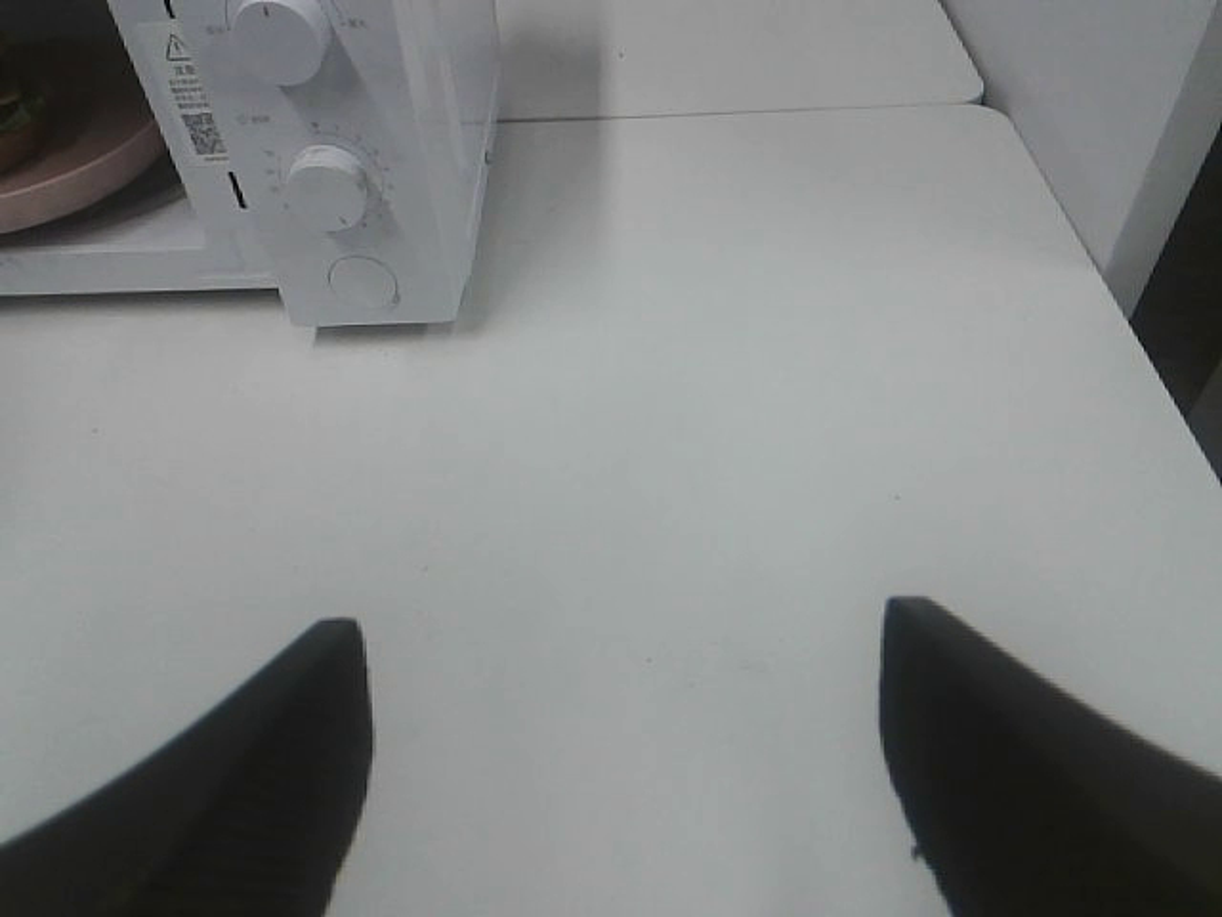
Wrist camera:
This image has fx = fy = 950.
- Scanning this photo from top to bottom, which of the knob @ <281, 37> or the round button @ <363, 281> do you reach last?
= the round button
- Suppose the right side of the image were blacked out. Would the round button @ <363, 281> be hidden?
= no
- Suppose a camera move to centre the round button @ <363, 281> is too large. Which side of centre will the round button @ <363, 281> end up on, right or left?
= right
